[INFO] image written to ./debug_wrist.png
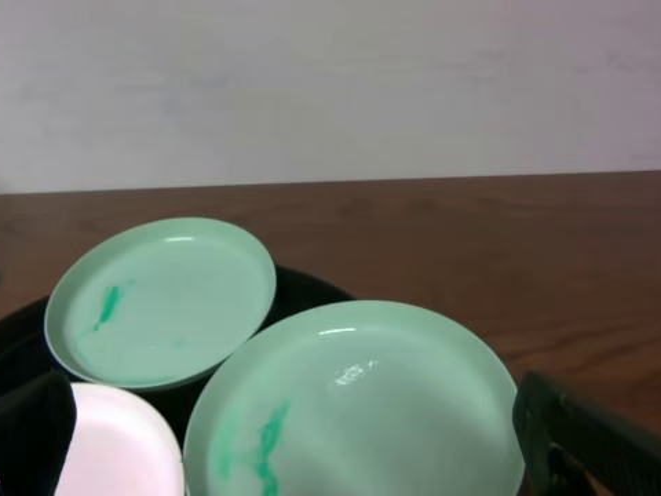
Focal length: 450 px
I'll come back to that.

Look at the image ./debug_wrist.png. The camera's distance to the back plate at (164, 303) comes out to 36 cm.
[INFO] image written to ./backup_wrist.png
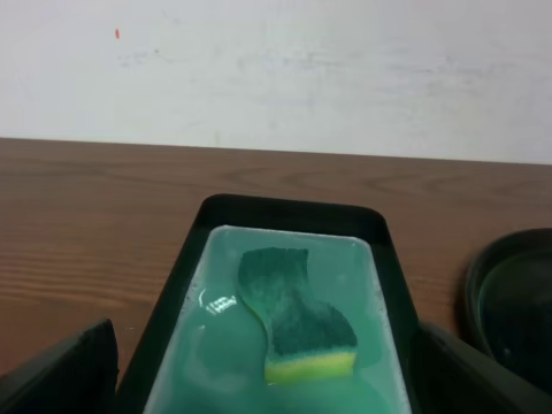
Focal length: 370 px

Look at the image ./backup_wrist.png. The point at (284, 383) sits 26 cm from the camera.
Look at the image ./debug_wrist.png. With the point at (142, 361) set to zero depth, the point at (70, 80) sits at 22 cm.
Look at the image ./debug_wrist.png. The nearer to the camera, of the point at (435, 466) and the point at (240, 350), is the point at (435, 466).
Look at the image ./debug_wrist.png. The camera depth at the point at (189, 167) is 60 cm.
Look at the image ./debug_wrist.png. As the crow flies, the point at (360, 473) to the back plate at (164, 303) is 21 cm.
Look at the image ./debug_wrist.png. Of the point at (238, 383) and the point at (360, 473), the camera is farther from the point at (238, 383).
